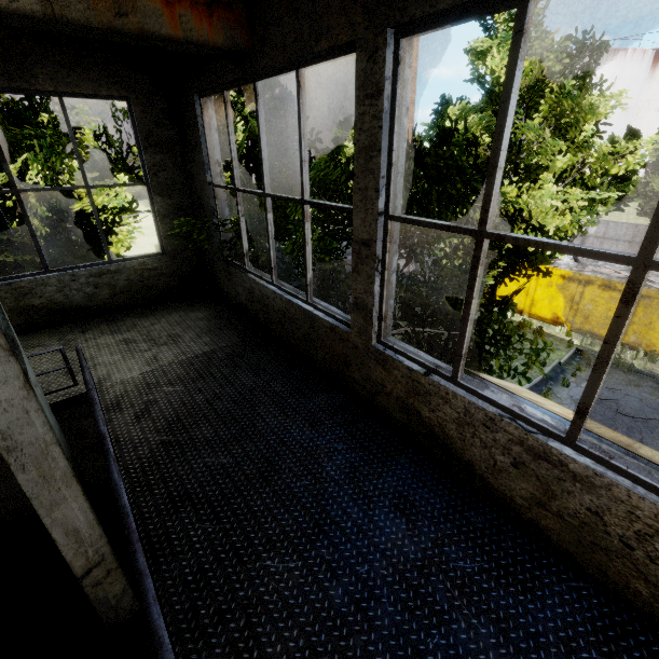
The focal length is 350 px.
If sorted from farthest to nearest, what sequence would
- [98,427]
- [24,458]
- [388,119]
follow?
[24,458] > [98,427] > [388,119]

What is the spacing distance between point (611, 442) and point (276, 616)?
2.61 metres

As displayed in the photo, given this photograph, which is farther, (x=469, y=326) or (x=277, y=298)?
(x=277, y=298)

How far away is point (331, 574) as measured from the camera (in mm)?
2561

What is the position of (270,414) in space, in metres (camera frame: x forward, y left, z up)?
(4.08, 0.69, -0.99)

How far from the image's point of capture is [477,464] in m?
3.00

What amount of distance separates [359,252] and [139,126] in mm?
5055

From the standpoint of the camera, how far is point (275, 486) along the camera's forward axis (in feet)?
10.6

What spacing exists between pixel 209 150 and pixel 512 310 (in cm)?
567

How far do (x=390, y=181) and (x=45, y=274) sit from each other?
6074 mm

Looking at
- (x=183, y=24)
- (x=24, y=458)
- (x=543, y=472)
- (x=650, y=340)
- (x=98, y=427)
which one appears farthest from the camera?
(x=650, y=340)

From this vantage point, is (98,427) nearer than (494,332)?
Yes

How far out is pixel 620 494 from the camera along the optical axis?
2145 mm

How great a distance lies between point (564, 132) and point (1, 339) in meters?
11.4

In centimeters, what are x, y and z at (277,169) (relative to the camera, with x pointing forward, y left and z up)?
(1773, 266, 827)

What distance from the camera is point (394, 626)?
7.48ft

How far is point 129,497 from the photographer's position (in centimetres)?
315

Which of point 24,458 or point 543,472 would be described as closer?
point 543,472

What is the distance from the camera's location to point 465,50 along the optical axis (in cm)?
1240

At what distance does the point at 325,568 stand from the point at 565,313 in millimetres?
16321

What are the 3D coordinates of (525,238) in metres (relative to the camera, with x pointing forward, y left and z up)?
(2.20, -1.27, 0.59)

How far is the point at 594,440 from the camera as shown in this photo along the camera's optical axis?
244 cm

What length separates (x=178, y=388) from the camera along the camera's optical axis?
4551mm
